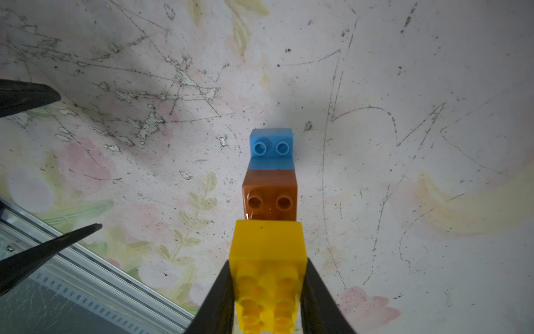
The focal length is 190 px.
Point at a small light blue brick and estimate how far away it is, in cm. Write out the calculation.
Position in the image: (271, 142)
Opposite edges: (250, 143), (293, 143)
Apparent span = 293 - 250 = 43 px
Actual span ≈ 3.0 cm
Depth = focal length · actual span / apparent span = 190 · 3.0 / 43 = 13.3 cm
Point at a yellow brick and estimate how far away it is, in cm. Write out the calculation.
Position in the image: (267, 251)
Opposite edges: (232, 276), (303, 276)
Apparent span = 303 - 232 = 71 px
Actual span ≈ 3.0 cm
Depth = focal length · actual span / apparent span = 190 · 3.0 / 71 = 8.0 cm
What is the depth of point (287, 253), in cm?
7.7
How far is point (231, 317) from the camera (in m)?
0.083
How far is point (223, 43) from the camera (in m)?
0.164
